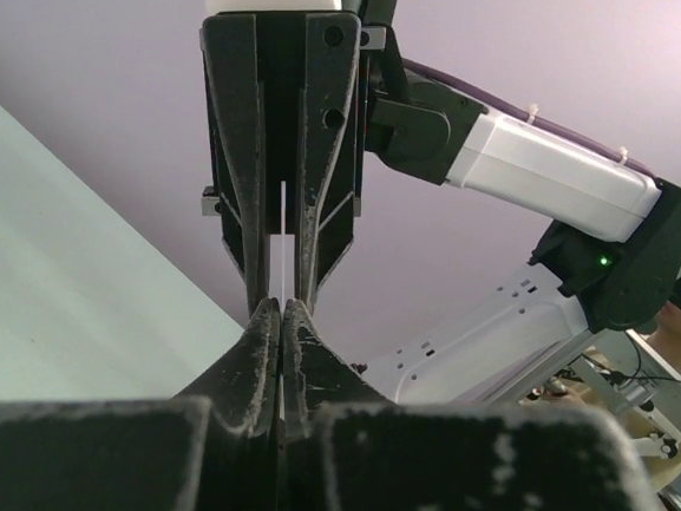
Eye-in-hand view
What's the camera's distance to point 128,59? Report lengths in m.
Estimated at 0.697 meters.
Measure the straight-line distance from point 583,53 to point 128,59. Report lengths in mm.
Approximately 626 millimeters.
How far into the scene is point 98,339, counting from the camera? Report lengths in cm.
I'd say 47.0 centimeters.
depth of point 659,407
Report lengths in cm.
I'd estimate 93.6 centimeters.
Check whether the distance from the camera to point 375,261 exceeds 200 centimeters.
no
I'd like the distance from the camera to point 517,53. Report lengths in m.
Close to 0.701 meters.
